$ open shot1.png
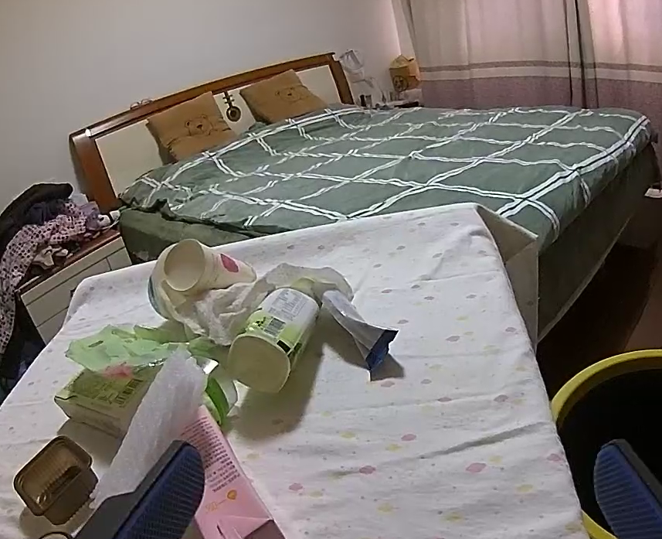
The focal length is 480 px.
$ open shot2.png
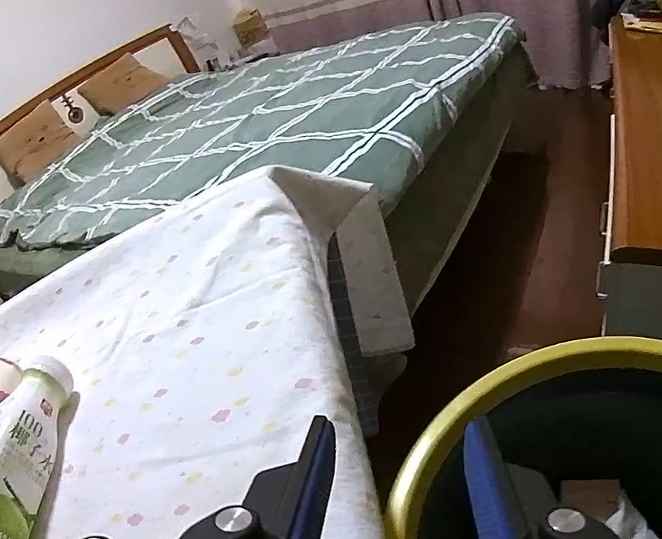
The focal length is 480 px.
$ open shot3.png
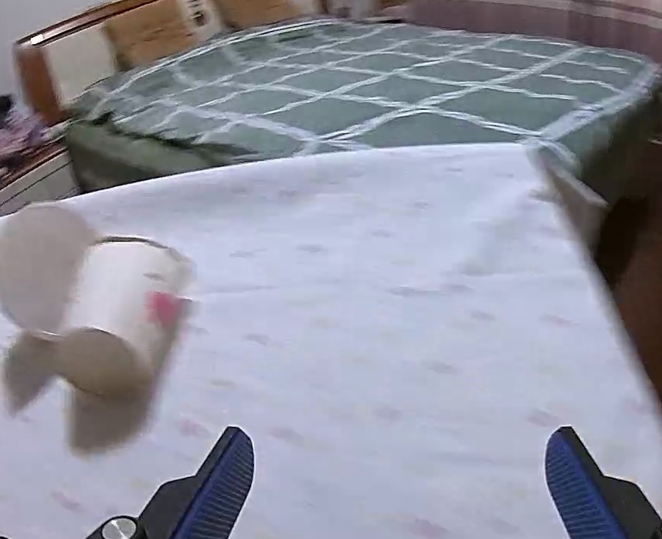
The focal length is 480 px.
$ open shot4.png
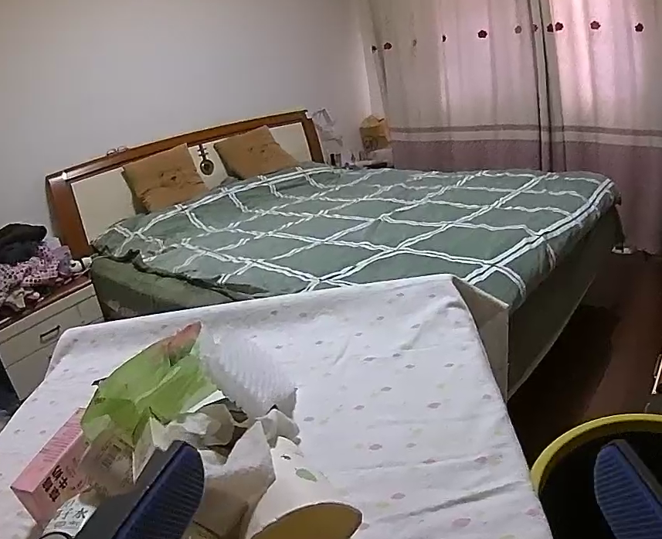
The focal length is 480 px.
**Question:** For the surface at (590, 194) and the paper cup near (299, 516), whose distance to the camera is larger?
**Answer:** The surface at (590, 194) is farther.

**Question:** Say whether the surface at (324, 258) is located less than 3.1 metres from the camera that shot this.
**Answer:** Yes.

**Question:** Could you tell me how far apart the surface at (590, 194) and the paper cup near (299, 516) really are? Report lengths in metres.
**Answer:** Looks like 1.90 metres.

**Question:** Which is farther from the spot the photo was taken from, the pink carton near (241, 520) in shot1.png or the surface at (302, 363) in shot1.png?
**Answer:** The more distant is the surface at (302, 363) in shot1.png.

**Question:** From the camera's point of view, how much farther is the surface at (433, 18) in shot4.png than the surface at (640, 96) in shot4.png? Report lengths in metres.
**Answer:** The surface at (433, 18) in shot4.png is 0.81 metres farther back.

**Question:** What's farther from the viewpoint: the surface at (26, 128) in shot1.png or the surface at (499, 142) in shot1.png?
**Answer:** It's the surface at (26, 128) in shot1.png.

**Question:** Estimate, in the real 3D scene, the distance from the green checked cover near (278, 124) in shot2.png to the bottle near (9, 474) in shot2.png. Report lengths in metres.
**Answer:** My estimate is 1.20 metres.

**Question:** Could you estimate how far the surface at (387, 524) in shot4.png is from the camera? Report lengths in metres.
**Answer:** Roughly 0.30 metres.

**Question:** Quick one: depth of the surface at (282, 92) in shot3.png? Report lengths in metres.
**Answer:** 1.42 metres.

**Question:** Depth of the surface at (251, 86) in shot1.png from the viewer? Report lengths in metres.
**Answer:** It's 2.80 metres away.

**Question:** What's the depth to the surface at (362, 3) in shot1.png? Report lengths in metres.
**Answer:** 3.29 metres or so.

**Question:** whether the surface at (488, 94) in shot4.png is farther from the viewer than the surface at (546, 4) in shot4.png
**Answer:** Yes.

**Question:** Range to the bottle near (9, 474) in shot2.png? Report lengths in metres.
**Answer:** It's roughly 0.21 metres from the lens.

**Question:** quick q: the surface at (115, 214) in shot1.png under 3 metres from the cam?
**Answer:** Yes.

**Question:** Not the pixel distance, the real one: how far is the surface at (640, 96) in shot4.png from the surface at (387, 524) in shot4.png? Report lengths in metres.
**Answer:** I get 2.91 metres.

